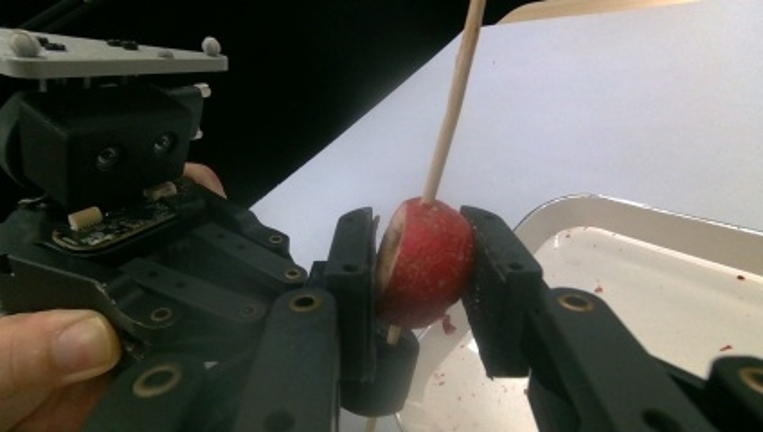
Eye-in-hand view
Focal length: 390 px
the fruit seen at (425,263) width, estimated: 21 mm.
the fruit seen at (425,263) observed depth: 83 mm.
physical length of the fruit seen at (425,263): 30 mm.
the tray seen at (672,265)–the fruit seen at (425,263) distance: 151 mm.
